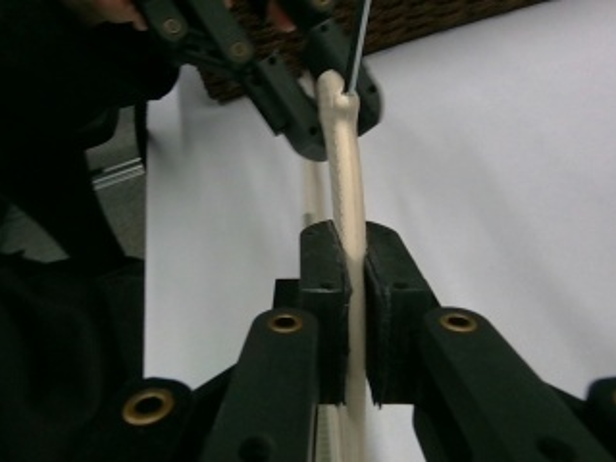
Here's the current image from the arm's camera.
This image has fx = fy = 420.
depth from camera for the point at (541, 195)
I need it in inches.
Maybe 9.5 inches.
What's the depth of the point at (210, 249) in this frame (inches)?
10.5 inches or so.
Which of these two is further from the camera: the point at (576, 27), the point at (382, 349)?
the point at (576, 27)
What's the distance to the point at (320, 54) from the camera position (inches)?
That's 6.1 inches.
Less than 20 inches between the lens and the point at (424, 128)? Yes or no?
Yes
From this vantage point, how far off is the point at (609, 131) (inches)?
10.3 inches, roughly.
